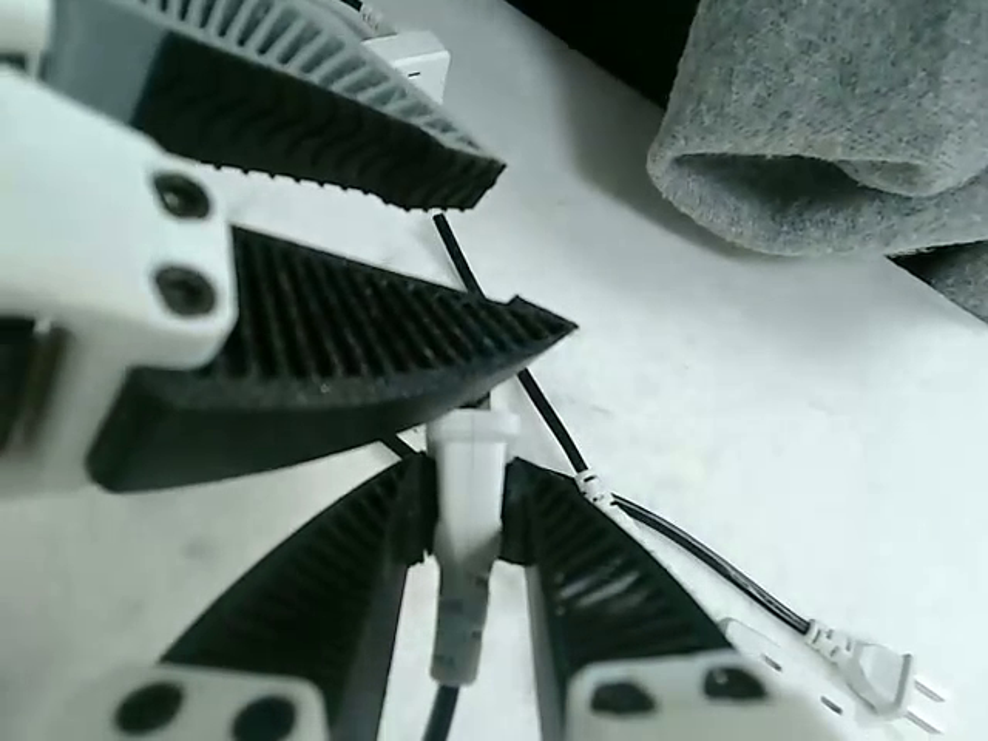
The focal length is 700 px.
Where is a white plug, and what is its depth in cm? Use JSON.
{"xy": [466, 508], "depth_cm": 12.3}
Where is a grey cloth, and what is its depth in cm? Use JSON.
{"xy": [835, 139], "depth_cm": 27.5}
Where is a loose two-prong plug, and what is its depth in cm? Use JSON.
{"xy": [857, 666], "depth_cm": 25.3}
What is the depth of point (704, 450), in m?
0.295
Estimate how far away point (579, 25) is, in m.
0.450
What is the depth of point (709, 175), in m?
0.346
